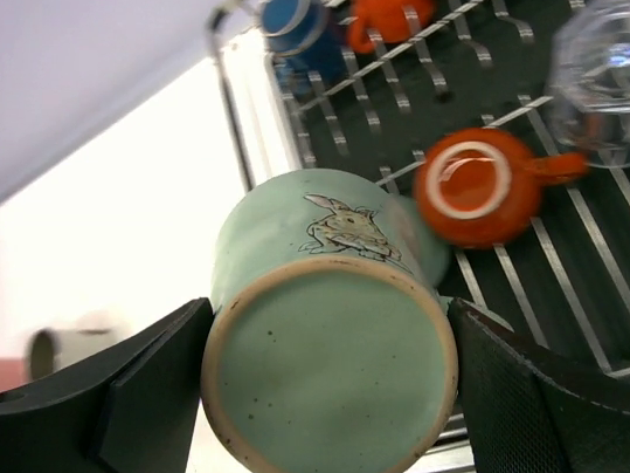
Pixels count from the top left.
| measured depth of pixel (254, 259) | 12 centimetres |
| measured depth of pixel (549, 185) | 33 centimetres |
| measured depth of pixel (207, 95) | 60 centimetres |
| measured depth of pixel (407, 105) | 41 centimetres |
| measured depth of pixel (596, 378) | 7 centimetres |
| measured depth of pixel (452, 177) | 30 centimetres |
